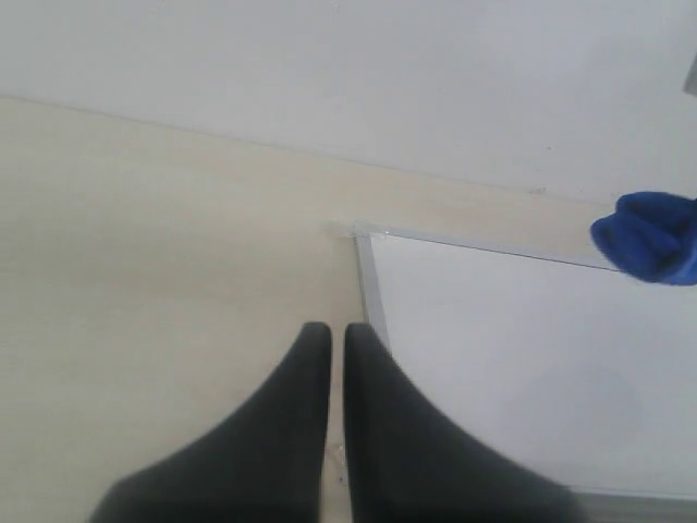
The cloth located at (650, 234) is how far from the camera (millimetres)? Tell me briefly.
The cloth located at (650, 234) lies at roughly 297 mm from the camera.

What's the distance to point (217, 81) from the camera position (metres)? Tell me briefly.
The camera is separated from point (217, 81) by 0.632 m.

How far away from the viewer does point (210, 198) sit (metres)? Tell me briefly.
The camera is separated from point (210, 198) by 0.532 m.

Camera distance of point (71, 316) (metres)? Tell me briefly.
Along the camera's viewing axis, point (71, 316) is 0.369 m out.

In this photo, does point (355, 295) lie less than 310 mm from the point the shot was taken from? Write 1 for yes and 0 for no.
0

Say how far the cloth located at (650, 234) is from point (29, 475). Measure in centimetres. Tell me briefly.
Point (29, 475) lies at a distance from the cloth located at (650, 234) of about 35.3 cm.

